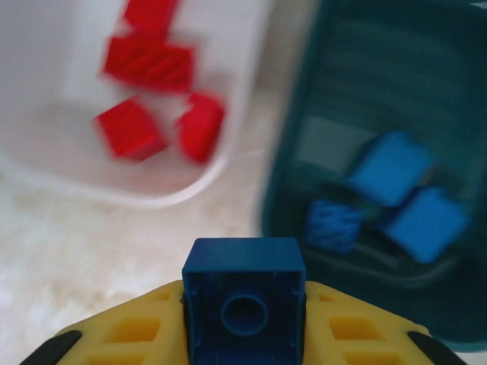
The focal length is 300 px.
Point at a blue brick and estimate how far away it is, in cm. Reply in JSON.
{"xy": [244, 283], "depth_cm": 8.6}
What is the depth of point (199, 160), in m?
0.207
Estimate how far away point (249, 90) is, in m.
0.232
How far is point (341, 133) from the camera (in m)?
0.225
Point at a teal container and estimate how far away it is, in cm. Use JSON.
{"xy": [389, 65], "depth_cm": 22.3}
